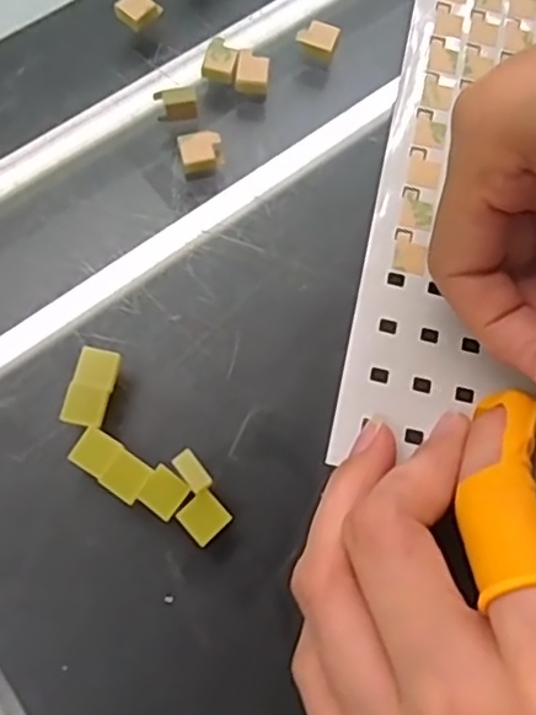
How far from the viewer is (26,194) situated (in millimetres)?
919

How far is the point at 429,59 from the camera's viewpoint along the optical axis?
0.754ft

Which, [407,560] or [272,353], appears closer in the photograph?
[407,560]

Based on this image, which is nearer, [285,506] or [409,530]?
[409,530]

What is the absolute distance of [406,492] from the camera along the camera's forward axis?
0.163 metres

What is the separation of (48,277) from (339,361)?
2.685 ft

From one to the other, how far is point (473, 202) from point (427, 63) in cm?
8.5

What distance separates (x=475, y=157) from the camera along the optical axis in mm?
164

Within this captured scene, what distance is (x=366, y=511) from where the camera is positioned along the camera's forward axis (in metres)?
0.161

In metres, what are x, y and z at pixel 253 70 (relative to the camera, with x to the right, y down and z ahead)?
(-0.004, -0.091, 0.219)

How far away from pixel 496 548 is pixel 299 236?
0.101 metres

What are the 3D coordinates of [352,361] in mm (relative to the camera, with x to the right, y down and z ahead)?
(23, 1, 202)

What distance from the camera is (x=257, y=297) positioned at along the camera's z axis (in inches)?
8.11

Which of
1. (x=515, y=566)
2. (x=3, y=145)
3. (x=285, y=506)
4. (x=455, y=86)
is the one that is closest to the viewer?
(x=515, y=566)

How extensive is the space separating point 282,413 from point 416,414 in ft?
0.120

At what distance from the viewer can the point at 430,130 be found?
0.222m

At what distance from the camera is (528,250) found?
193 mm

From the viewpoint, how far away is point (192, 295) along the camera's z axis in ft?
0.673

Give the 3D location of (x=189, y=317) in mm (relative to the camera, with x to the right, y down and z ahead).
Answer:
(-22, -12, 204)

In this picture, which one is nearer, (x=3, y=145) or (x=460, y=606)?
(x=460, y=606)

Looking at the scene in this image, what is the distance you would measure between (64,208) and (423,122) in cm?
79.2

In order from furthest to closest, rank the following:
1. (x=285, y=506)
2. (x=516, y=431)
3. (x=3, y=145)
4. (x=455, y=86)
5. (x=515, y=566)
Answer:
1. (x=3, y=145)
2. (x=455, y=86)
3. (x=285, y=506)
4. (x=516, y=431)
5. (x=515, y=566)

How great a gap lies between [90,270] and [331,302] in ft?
2.640
